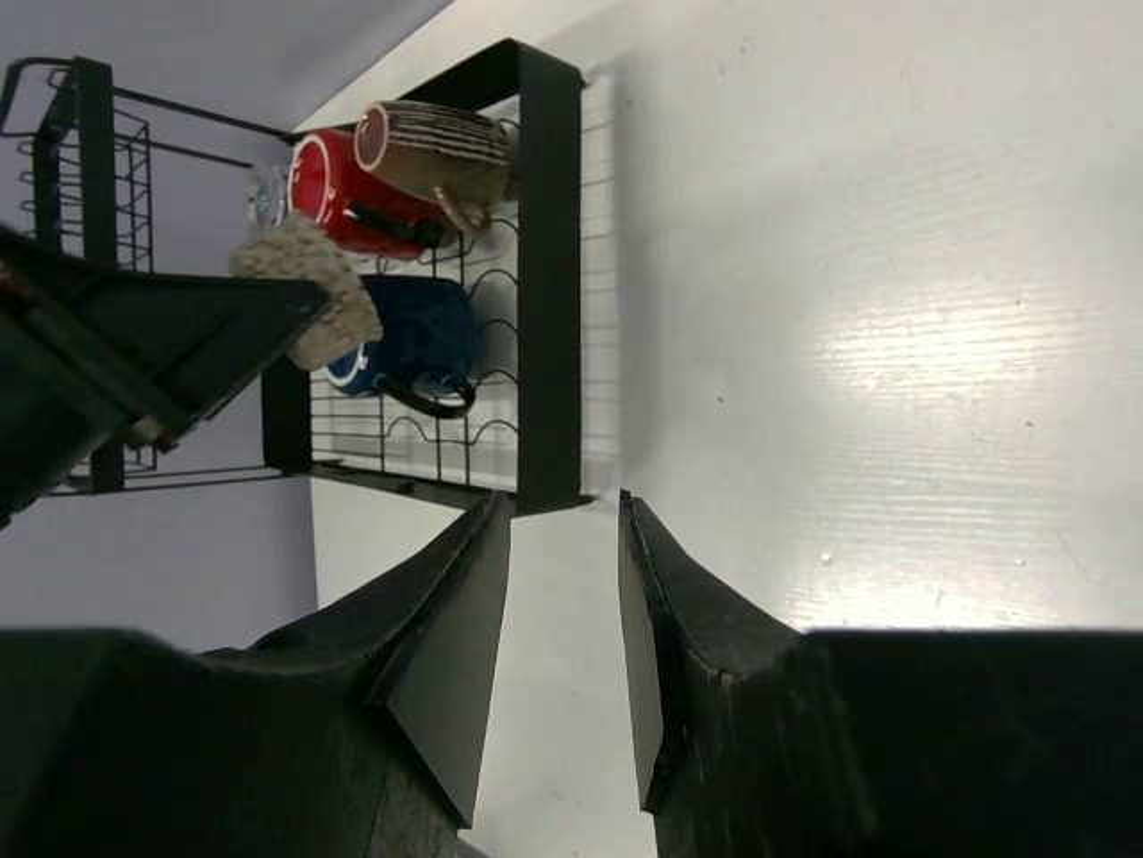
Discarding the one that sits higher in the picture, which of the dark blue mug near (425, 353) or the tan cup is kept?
The dark blue mug.
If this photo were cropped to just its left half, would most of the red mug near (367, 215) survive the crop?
Yes.
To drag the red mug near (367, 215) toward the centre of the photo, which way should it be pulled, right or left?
Right.
